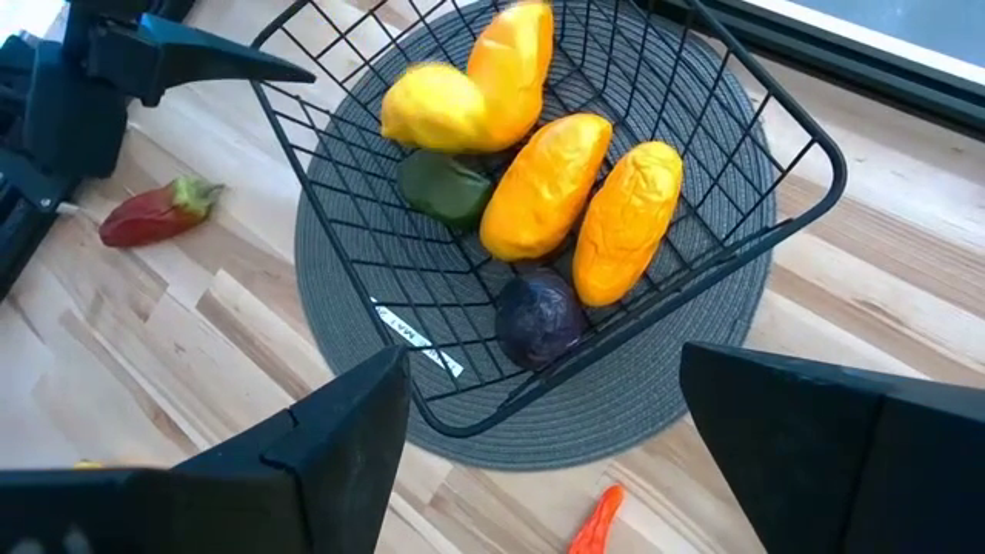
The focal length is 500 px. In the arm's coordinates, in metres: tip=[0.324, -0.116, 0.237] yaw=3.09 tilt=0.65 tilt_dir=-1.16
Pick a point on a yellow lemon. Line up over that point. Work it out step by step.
Yellow lemon: pixel (436, 105)
Going straight down, the gripper lands at: (631, 378)
Gap right in the picture ≈ -0.103 m
Gap up in the picture ≈ 0.166 m
Picture right, in the arm's axes = (cos(yaw), sin(yaw)) = (cos(3.09), sin(3.09)) = (-0.999, 0.052)
Picture up, in the arm's axes = (-sin(yaw), cos(yaw)) = (-0.052, -0.999)
Move = gap right × picture right + gap up × picture up = -0.103 × (-0.999, 0.052) + 0.166 × (-0.052, -0.999) = (0.094, -0.171) m
Goal = tip + move = (0.324, -0.116) + (0.094, -0.171) = (0.418, -0.287) m
Length of the move = √(0.094² + (-0.171)²) = 0.195 m
Lined up to begin with (within 0.02 m)? 0.195 ≥ 0.02, so no
